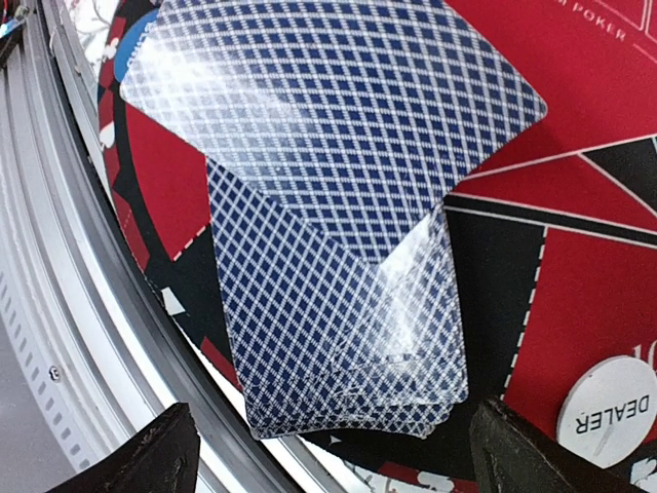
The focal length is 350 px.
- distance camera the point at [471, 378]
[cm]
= 10.7
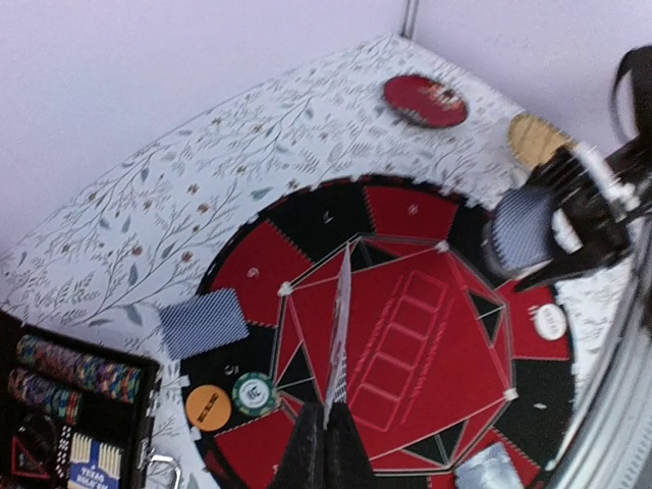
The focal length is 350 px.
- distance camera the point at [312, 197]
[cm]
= 45.9
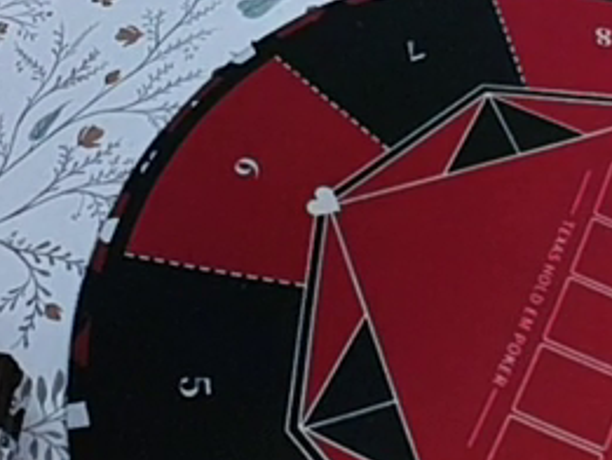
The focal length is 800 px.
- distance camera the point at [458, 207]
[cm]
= 38.5
